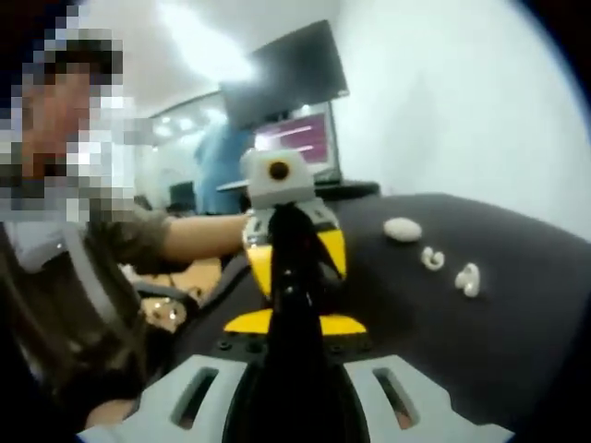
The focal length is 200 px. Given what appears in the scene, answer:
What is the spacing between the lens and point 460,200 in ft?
1.57

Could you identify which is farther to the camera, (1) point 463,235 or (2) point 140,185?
(2) point 140,185

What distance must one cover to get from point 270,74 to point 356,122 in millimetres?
1042

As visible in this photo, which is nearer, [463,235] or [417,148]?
[463,235]

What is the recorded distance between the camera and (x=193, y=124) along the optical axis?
7.841 ft

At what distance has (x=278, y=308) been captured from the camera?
108mm

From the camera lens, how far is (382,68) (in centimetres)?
79.9

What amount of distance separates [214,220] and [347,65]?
174.1cm

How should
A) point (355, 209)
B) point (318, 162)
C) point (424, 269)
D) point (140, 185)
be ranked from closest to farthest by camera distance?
point (424, 269)
point (355, 209)
point (318, 162)
point (140, 185)

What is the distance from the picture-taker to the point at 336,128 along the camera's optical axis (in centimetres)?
209.6

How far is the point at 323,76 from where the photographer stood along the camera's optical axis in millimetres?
548

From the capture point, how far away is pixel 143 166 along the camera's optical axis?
8.102ft

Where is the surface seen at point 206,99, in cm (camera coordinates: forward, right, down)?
(227.2, -133.4, -184.3)

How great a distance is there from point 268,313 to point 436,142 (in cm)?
87.9

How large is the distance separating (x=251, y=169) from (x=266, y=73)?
73.3 centimetres

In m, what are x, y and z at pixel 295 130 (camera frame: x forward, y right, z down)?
(0.751, 0.000, -0.383)

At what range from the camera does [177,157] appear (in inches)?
98.74

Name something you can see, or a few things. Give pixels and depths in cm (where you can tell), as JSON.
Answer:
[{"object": "dark monitor", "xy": [286, 78], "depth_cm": 62.5}, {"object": "oval case", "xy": [401, 229], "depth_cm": 24.6}, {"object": "standing person", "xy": [217, 161]}]
